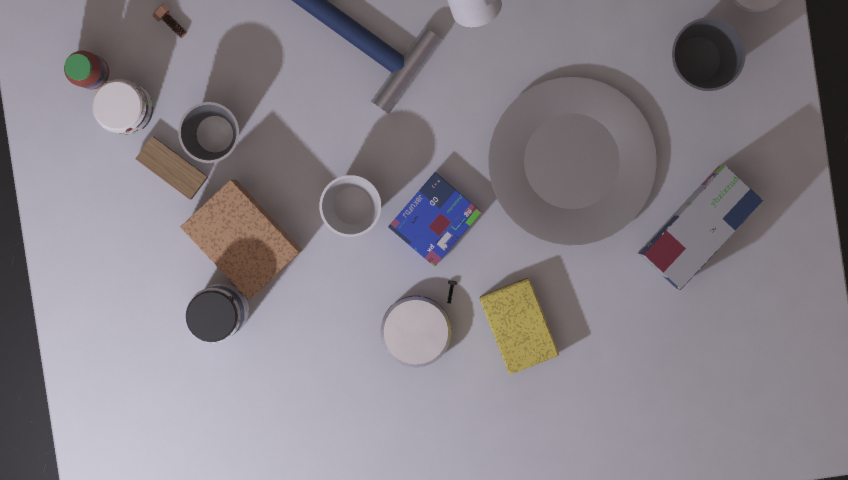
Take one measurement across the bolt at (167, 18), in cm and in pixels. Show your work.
Physical span ≈ 4.5 cm
Endpoints: (157, 8), (184, 35)
Span in pixels = √((184 - 157)² + (35 - 8)²) = 38 px
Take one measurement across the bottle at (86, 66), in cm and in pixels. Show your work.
Physical span ≈ 4.4 cm
Endpoints: (86, 51), (86, 88)
Span in pixels = 88 - 51 = 37 px
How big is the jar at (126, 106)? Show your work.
Physical span ≈ 7.4 cm
Endpoints: (92, 106), (152, 106)
Span in pixels = 152 - 92 = 60 px
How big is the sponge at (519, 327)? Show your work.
Physical span ≈ 9.8 cm
Endpoints: (504, 287), (534, 364)
Span in pixels = √((534 - 504)² + (364 - 287)²) = 83 px
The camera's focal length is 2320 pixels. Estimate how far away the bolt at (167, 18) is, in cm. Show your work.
Distance = focal length × physical span / span in pixels = 2320 × 4.5 / 38 = 274.7 cm
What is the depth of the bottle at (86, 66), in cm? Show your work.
Distance = focal length × physical span / span in pixels = 2320 × 4.4 / 37 = 275.9 cm
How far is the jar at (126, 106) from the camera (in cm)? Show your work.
Distance = focal length × physical span / span in pixels = 2320 × 7.4 / 60 = 286.1 cm
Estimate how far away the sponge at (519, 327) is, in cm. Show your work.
Distance = focal length × physical span / span in pixels = 2320 × 9.8 / 83 = 273.9 cm
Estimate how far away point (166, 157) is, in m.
2.776
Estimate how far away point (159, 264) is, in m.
2.802
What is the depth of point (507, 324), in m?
2.764
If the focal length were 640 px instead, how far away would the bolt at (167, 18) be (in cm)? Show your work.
Distance = focal length × physical span / span in pixels = 640 × 4.5 / 38 = 75.8 cm
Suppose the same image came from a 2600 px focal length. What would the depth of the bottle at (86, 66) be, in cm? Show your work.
Distance = focal length × physical span / span in pixels = 2600 × 4.4 / 37 = 309.2 cm
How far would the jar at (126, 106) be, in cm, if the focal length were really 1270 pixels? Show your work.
Distance = focal length × physical span / span in pixels = 1270 × 7.4 / 60 = 156.6 cm
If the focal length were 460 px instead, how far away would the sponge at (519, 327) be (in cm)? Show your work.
Distance = focal length × physical span / span in pixels = 460 × 9.8 / 83 = 54.3 cm
